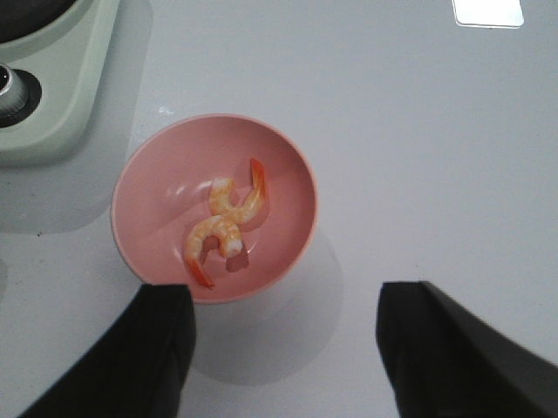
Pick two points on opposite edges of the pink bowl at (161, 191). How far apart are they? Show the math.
Real size ≈ 13.3 cm
Opposite edges: (123, 171), (308, 242)
Size in the image = √((308 − 123)² + (242 − 171)²) = 198 px
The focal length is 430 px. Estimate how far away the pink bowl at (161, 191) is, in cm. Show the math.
Distance = focal length × real size ÷ size in the image = 430 × 13.3 ÷ 198 = 28.9 cm
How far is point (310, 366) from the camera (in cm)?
29.8
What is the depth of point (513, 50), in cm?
41.4
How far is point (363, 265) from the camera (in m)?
0.326
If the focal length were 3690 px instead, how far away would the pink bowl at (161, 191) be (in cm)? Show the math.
Distance = focal length × real size ÷ size in the image = 3690 × 13.3 ÷ 198 = 247.9 cm
